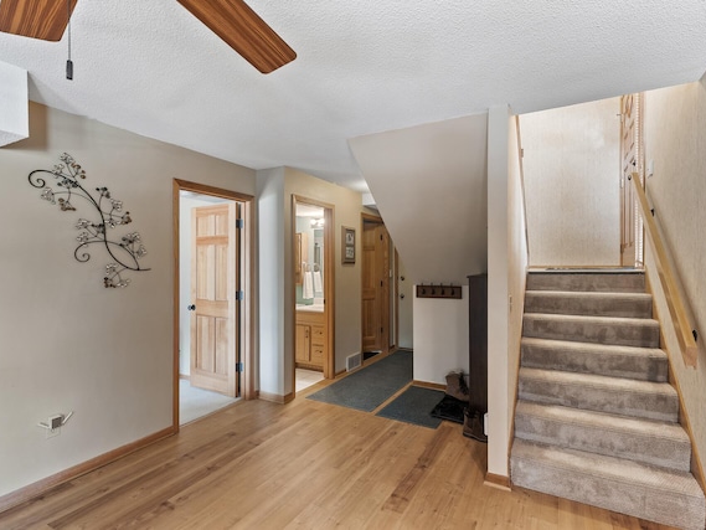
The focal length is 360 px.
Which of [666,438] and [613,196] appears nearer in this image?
[666,438]

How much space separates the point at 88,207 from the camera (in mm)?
2478

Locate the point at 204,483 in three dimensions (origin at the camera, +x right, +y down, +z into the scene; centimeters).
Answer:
(-92, 136, 229)

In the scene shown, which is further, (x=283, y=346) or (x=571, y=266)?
(x=571, y=266)

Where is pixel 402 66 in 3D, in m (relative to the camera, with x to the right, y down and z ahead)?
(0.25, -0.97, 1.77)

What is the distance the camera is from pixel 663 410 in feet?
7.30

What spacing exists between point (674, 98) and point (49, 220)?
13.0ft

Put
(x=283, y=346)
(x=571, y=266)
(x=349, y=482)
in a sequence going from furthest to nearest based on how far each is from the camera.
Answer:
(x=571, y=266), (x=283, y=346), (x=349, y=482)

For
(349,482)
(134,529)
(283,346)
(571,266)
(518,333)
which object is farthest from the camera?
(571,266)

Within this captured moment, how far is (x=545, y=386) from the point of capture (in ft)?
8.33

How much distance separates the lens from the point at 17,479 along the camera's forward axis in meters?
2.13

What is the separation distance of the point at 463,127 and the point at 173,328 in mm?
2693

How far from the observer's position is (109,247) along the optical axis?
8.51ft

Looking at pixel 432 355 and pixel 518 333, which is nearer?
pixel 518 333

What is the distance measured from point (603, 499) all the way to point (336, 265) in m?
3.14

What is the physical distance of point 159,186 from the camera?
9.48 feet

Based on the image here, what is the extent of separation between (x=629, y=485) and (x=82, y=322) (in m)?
3.42

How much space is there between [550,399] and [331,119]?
2466 millimetres

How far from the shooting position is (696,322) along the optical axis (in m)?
1.88

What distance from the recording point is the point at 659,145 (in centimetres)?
249

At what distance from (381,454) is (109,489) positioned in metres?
1.71

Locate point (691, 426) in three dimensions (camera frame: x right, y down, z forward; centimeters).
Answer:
(193, 92, 200)

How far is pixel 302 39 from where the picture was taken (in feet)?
5.12
